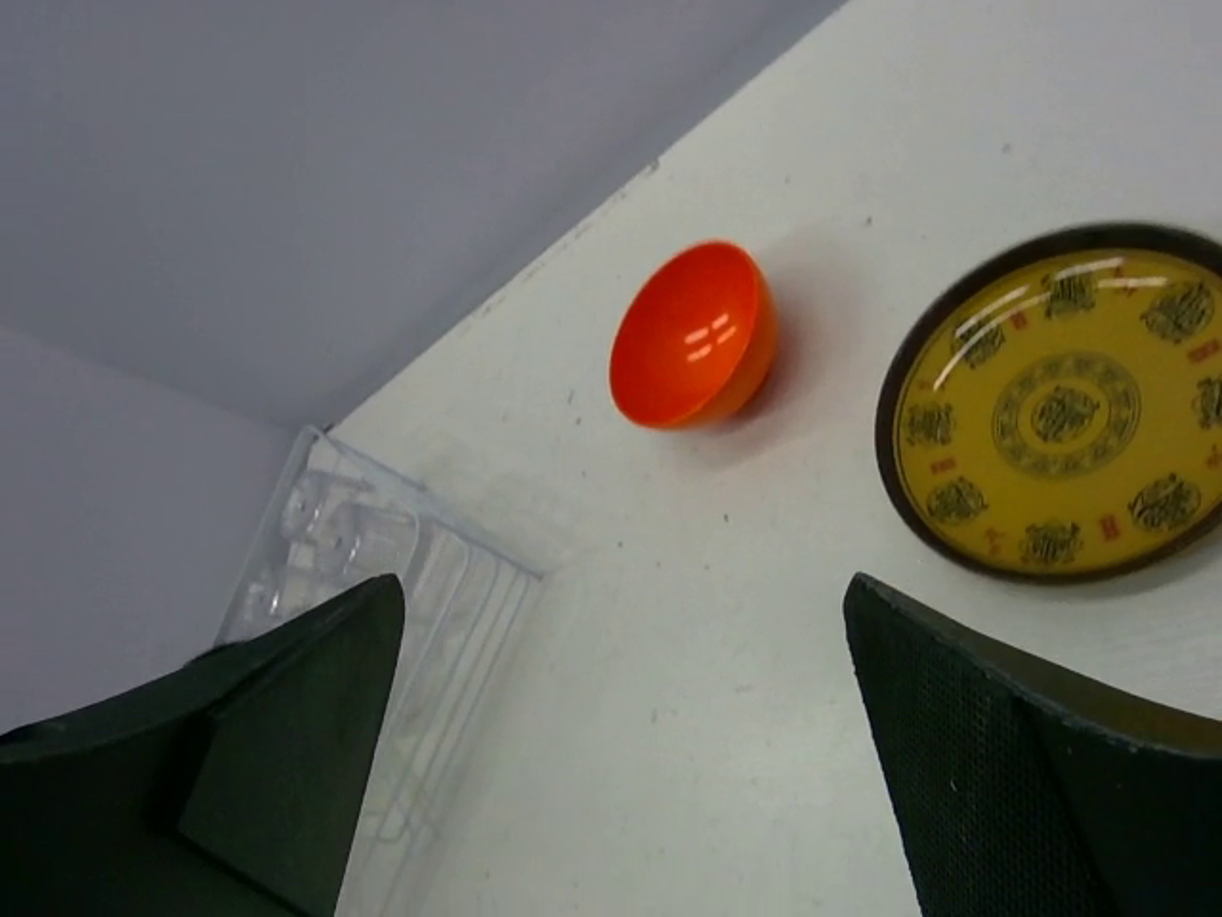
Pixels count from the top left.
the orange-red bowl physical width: 0.111 m
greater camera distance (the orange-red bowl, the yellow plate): the orange-red bowl
